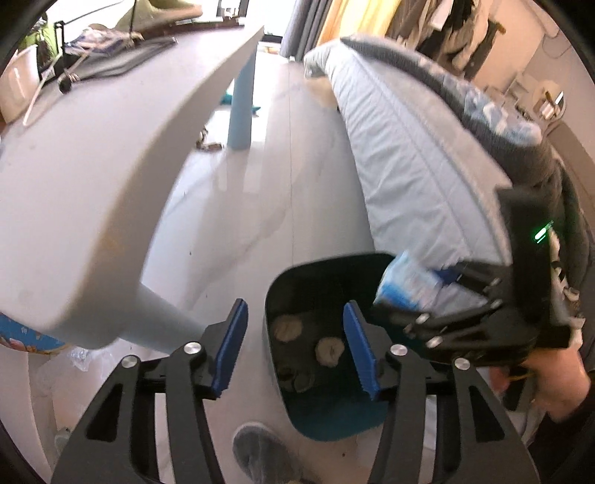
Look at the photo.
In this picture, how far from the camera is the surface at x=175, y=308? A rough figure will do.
That's 0.21 meters.
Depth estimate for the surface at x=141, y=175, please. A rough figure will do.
It's about 0.09 meters away.
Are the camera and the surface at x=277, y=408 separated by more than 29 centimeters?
yes
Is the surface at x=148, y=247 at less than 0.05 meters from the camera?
no
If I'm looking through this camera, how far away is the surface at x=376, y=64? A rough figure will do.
It's roughly 0.47 meters from the lens.
